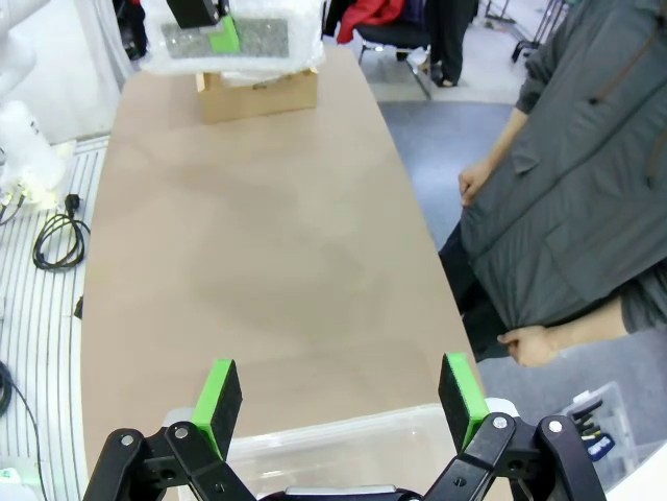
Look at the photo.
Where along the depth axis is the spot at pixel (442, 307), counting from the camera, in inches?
22.6 inches
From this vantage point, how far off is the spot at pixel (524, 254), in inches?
23.0 inches
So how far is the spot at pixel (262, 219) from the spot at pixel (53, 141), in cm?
198.0 centimeters
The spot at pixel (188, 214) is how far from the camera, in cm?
62.1 centimeters
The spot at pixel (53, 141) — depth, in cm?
172.6 centimeters
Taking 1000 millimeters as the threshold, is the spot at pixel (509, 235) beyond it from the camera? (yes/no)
no
